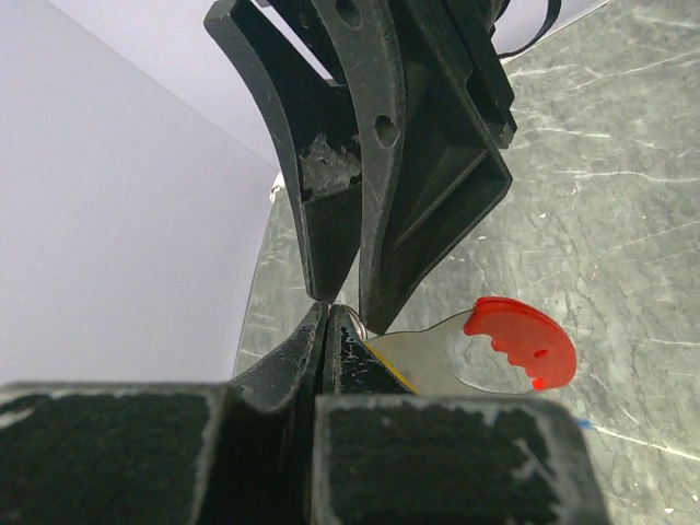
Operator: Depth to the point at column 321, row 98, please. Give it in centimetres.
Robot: 16.6 centimetres
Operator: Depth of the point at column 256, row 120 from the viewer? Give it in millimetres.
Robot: 777 millimetres
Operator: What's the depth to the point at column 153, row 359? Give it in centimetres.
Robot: 61.8 centimetres
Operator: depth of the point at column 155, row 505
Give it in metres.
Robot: 0.030 metres
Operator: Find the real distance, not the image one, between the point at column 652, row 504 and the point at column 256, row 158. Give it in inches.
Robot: 31.2 inches
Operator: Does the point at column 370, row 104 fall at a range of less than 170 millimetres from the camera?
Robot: yes
